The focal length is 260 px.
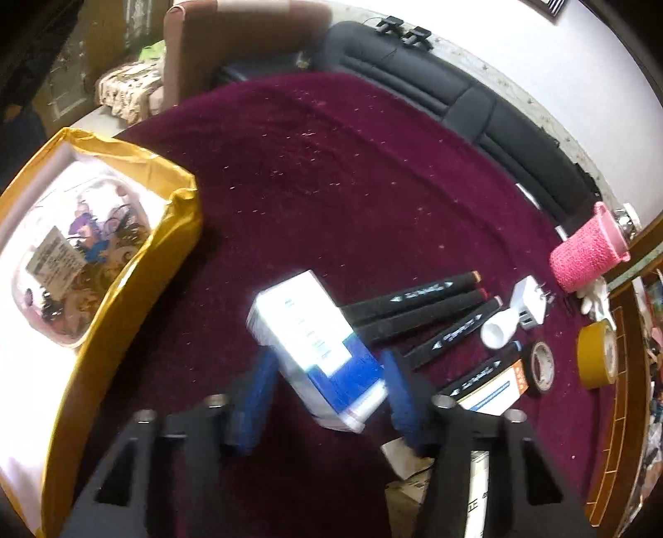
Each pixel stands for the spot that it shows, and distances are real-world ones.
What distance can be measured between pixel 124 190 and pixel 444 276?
0.252 m

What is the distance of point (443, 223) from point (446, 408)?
215mm

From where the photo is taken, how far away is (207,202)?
179mm

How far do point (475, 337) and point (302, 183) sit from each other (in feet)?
0.661

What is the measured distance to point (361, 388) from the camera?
0.372ft

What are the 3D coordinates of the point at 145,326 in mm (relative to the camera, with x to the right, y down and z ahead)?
(-113, 26, 128)

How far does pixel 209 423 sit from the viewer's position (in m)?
0.063

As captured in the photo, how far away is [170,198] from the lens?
0.120 m

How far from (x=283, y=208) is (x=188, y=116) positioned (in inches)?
7.63

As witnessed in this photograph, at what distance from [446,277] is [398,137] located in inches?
8.76

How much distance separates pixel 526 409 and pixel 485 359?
0.084m

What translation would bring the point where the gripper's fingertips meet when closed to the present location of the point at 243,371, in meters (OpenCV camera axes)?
(-0.049, 0.013, 0.006)

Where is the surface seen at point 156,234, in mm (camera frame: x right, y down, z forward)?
(-90, -27, 111)

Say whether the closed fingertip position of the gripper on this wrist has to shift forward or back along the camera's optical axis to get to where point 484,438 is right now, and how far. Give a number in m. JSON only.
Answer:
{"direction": "back", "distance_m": 0.070}

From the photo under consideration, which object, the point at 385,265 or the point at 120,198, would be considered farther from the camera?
the point at 385,265

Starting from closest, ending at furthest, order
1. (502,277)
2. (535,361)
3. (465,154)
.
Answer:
(535,361) < (502,277) < (465,154)

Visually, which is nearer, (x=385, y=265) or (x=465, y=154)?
(x=385, y=265)

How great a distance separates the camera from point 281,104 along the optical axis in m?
0.271

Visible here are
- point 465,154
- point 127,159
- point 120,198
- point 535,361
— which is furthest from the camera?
point 465,154

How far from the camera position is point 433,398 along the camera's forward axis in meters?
0.077

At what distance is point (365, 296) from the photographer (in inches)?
6.99

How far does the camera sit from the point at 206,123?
0.222 metres

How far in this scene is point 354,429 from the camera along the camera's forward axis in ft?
0.342

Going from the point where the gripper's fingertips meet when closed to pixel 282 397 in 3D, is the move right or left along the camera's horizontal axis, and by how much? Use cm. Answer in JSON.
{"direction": "left", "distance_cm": 2.7}

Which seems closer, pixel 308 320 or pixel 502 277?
pixel 308 320

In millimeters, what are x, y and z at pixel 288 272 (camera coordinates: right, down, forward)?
(-26, -9, 171)

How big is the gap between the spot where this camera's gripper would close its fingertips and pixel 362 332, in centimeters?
3.0
